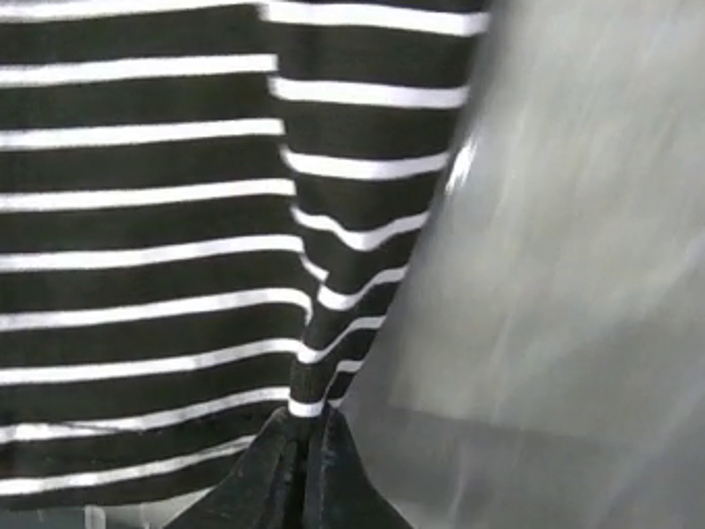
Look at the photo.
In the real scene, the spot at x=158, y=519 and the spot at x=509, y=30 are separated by twelve centimetres, point to point.
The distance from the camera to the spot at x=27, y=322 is fifteen centimetres.
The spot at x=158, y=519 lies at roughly seventeen centimetres from the camera.
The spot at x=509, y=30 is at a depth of twelve centimetres.
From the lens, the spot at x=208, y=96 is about thirteen centimetres away.
